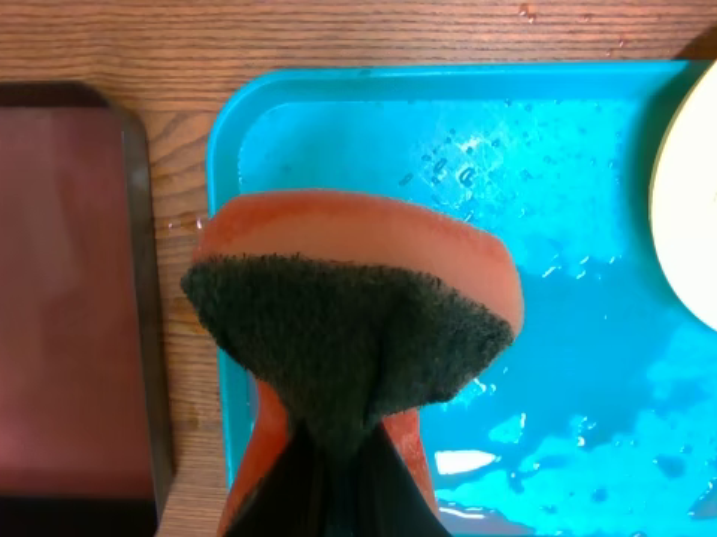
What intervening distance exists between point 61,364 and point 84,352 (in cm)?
1.8

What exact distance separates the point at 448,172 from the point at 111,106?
0.614 ft

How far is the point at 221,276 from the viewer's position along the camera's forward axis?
7.7 centimetres

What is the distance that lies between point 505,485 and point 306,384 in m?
0.28

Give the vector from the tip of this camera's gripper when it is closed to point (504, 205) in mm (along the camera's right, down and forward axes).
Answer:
(87, -70, 181)

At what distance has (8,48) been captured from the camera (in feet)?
0.86

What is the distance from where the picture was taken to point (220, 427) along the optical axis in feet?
1.03

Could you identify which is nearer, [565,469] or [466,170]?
[466,170]

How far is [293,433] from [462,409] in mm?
241

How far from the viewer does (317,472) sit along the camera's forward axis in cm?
7.1

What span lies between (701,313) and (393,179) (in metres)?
0.18

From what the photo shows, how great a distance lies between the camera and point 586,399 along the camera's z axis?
301 millimetres

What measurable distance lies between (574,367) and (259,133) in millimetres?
231

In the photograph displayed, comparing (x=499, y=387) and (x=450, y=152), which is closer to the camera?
(x=450, y=152)

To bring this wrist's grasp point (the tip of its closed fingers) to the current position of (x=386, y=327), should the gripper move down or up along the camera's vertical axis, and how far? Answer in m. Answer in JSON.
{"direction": "up", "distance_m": 0.024}

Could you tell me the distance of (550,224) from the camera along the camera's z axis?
27.8 centimetres

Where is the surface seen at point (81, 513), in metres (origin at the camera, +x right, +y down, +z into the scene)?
(-0.187, 0.166, 0.316)

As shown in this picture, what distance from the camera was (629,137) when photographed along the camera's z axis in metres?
0.27

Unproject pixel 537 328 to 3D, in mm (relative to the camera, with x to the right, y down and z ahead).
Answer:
(105, 36, 291)

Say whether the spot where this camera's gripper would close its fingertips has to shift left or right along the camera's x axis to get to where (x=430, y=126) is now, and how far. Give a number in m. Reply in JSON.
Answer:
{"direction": "right", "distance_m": 0.044}

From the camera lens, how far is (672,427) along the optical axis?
0.30 m

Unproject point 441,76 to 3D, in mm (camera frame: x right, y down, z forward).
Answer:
(43, -99, 252)

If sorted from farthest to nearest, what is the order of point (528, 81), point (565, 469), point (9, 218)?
1. point (565, 469)
2. point (9, 218)
3. point (528, 81)

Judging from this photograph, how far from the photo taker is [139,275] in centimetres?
27.2

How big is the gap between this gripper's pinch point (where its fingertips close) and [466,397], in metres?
0.22

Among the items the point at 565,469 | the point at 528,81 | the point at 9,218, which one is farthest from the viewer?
the point at 565,469
